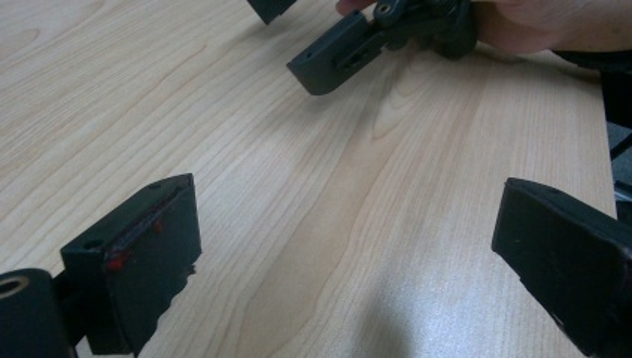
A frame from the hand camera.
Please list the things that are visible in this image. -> Wooden tabletop, black gripper jaws, a hand, another black device
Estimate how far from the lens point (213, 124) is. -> Roughly 6.8in.
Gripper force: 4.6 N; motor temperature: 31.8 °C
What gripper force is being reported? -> 4.6 N
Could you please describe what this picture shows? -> The picture shows a light wood-grain tabletop seen between two black gripper jaws, with a person's hand and another black jointed device near the top.
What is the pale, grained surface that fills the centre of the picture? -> A wood-grain tabletop
